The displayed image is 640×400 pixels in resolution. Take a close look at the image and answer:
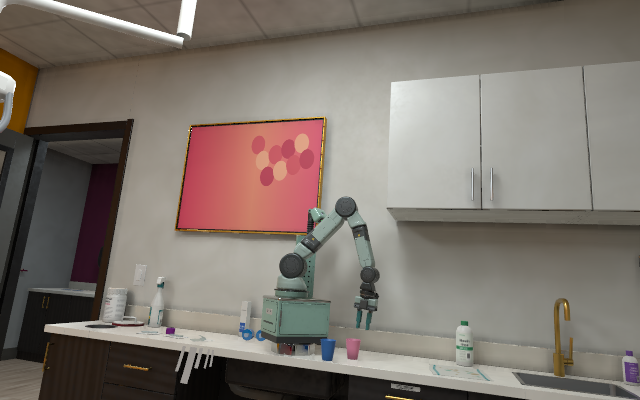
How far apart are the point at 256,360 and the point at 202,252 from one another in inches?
35.16

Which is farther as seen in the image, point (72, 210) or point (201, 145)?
point (72, 210)

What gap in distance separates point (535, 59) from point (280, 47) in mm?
1471

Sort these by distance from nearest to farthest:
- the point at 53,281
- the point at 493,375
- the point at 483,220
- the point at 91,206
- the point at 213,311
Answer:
1. the point at 493,375
2. the point at 483,220
3. the point at 213,311
4. the point at 53,281
5. the point at 91,206

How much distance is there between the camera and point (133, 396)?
1.88 metres

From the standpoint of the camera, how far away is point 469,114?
1.78 m

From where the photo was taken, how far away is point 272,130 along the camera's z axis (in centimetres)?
240.7

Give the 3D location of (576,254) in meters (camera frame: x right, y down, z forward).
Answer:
(1.166, 0.248, 1.822)

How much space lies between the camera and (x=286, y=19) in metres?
2.40

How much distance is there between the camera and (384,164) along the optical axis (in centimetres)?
218.4

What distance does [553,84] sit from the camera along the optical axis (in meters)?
1.70

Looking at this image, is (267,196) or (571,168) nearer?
(571,168)

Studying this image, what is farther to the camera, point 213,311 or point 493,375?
point 213,311

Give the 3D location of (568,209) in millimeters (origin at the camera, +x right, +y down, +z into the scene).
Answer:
(979, 37, 1579)

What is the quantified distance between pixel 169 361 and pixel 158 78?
1913mm

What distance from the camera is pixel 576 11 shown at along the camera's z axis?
205.7cm

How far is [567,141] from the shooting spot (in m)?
1.63

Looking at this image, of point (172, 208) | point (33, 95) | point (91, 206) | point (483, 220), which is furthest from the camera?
point (91, 206)

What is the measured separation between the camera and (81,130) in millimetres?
2907

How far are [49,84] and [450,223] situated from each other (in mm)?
3161

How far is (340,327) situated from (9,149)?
8.920ft

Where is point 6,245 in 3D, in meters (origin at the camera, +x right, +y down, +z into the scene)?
(-2.272, 0.330, 2.904)

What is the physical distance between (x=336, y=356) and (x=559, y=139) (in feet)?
4.31
